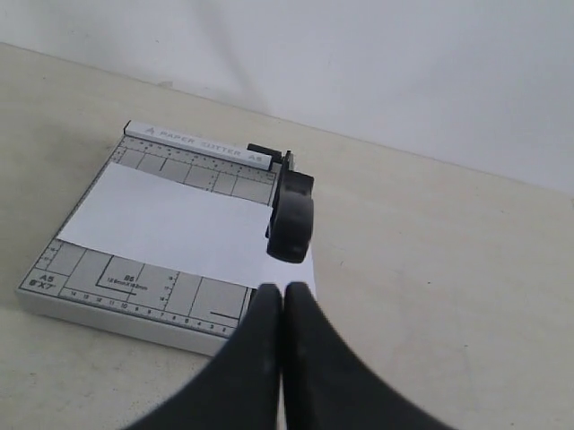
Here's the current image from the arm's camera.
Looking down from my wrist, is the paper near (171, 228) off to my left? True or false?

True

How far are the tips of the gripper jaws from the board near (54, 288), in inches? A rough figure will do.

11 in

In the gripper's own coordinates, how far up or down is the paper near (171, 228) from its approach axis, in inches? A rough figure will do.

Down 4 in

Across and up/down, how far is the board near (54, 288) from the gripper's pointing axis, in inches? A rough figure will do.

Left 7 in, down 5 in

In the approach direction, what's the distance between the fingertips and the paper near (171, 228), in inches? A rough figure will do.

11 in

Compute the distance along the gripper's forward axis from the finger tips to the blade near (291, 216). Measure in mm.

86 mm

